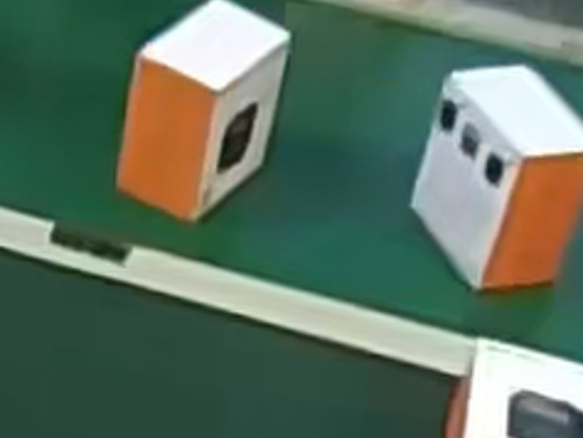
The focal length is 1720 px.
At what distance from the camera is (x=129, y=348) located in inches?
47.66

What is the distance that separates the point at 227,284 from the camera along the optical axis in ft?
3.664

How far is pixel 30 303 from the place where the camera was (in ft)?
3.850

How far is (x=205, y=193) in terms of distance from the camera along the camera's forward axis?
1134mm

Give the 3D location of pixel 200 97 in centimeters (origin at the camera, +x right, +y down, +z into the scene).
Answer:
(-5.8, -7.7, 109.6)

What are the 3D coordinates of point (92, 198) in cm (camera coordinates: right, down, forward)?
(-16.5, -1.7, 142.3)

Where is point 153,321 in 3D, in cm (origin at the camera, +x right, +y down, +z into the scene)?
(-9.7, 7.3, 122.1)

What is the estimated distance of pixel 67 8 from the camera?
135.8cm

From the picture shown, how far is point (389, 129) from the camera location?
4.682 ft

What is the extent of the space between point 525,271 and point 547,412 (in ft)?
0.589

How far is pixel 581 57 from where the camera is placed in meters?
1.387

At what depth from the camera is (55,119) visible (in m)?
1.389

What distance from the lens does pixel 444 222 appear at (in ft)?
3.791
